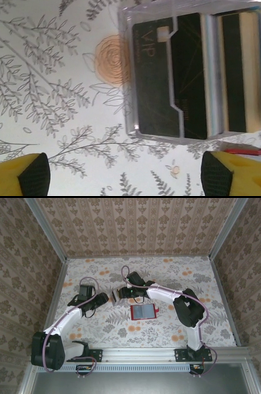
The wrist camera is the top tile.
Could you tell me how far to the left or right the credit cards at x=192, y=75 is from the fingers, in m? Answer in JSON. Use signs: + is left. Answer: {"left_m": -0.047}
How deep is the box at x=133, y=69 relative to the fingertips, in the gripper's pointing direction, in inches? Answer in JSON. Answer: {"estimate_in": 4.2}
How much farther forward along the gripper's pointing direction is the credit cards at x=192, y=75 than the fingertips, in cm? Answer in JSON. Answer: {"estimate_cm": 7.8}
